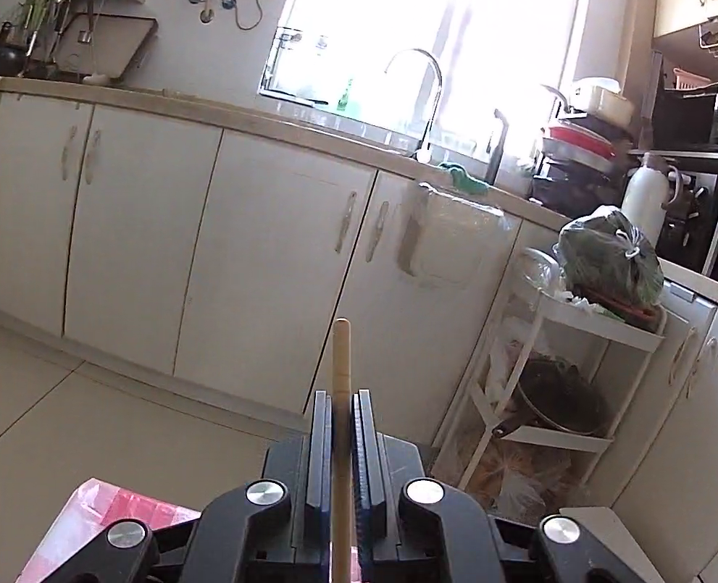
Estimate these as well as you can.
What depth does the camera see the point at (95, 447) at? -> The depth of the point at (95, 447) is 86.4 centimetres.
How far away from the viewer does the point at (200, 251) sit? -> In this image, the depth of the point at (200, 251) is roughly 102.9 centimetres.
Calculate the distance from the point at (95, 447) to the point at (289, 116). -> Measured in 3D, the distance from the point at (95, 447) to the point at (289, 116) is 120.2 centimetres.
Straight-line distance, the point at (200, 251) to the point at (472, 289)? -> The direct distance between the point at (200, 251) and the point at (472, 289) works out to 66.6 centimetres.
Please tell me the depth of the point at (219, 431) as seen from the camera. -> The point at (219, 431) is at a depth of 109.1 centimetres.
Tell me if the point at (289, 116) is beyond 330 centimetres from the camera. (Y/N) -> N.
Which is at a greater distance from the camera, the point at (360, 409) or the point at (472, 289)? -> Between the point at (360, 409) and the point at (472, 289), the more distant from the lens is the point at (472, 289).
